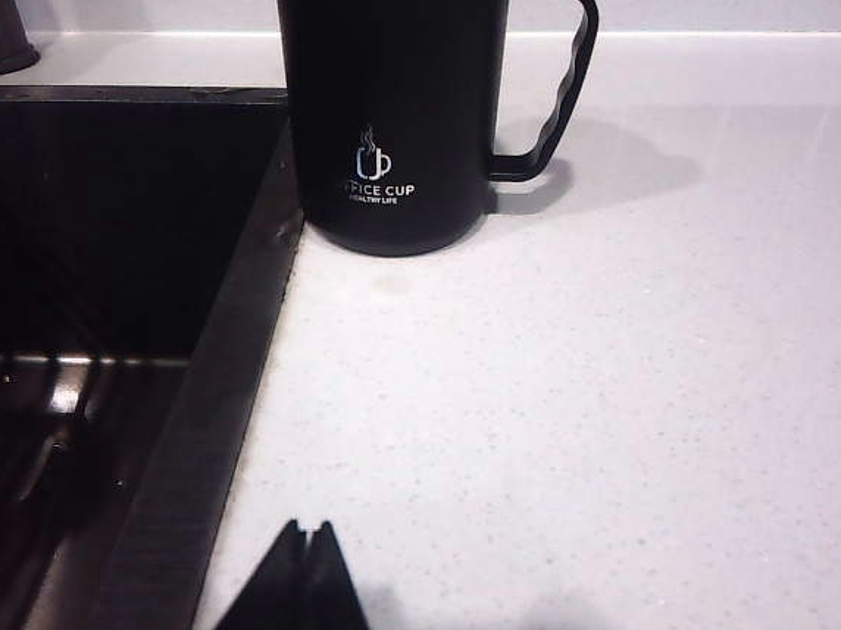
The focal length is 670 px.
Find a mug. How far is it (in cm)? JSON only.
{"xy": [391, 41], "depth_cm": 21.8}
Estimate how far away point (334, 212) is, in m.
0.267
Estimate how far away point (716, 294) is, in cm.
25.1
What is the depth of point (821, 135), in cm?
35.3
